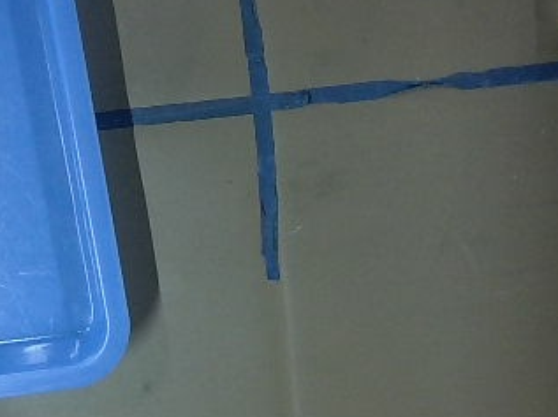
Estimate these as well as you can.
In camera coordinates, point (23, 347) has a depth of 46.9 centimeters.
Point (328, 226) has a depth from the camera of 46.8 centimeters.
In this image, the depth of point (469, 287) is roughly 47.8 centimeters.
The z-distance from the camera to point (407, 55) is 45.3 centimeters.
